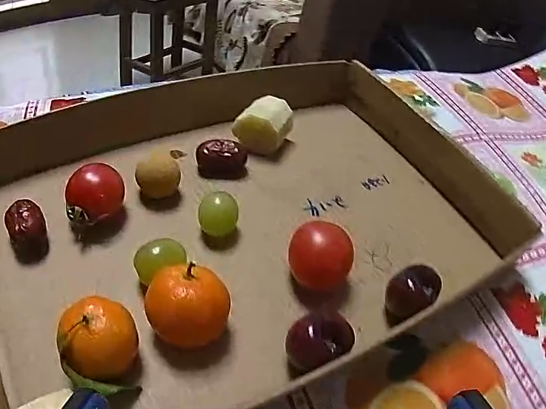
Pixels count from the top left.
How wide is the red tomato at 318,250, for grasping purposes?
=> 0.031 m
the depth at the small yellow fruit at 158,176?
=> 0.241 m
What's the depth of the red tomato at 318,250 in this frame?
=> 0.212 m
